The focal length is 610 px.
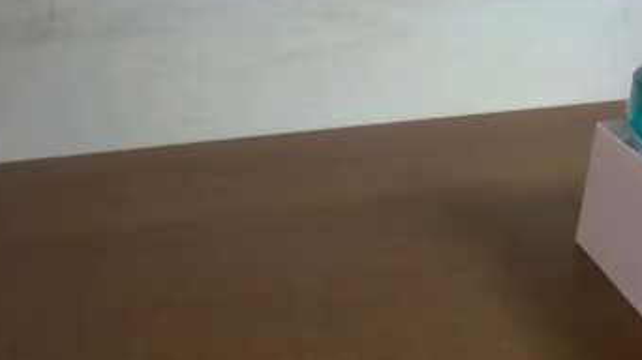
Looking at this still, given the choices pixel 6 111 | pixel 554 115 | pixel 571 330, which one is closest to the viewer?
pixel 571 330

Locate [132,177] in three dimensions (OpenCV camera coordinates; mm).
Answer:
(-170, -2, 568)

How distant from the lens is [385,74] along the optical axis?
2.030ft

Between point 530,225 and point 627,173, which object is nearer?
point 627,173

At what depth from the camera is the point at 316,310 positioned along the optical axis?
1.258 feet

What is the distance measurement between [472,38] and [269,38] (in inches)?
8.02

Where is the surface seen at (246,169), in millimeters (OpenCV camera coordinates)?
(-67, -9, 568)

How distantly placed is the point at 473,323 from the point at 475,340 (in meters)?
0.015

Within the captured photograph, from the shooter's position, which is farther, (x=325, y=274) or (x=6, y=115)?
(x=6, y=115)

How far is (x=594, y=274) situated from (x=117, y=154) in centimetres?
45.1

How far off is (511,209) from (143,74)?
1.187ft

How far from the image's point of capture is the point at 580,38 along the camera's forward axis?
62.7cm

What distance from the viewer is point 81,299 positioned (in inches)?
16.25

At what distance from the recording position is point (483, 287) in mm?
391

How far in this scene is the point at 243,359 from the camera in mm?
352

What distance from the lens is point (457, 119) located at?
2.103 ft

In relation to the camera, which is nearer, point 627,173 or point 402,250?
point 627,173

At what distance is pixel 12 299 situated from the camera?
0.419m

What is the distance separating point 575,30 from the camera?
0.622m

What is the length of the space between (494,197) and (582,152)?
0.127m

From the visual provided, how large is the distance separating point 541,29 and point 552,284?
330mm

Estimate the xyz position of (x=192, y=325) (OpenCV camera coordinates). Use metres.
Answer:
(-0.078, 0.090, 0.381)

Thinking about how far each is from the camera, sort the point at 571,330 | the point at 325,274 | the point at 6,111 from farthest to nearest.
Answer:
the point at 6,111, the point at 325,274, the point at 571,330
